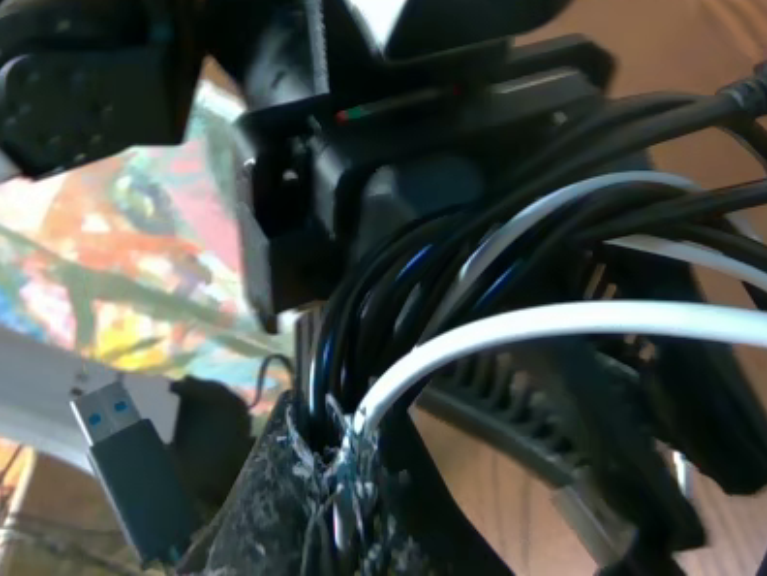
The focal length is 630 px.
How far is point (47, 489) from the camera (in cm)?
140.3
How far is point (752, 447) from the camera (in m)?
0.11
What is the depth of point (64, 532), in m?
1.38
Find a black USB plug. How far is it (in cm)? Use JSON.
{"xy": [132, 462], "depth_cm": 38.2}
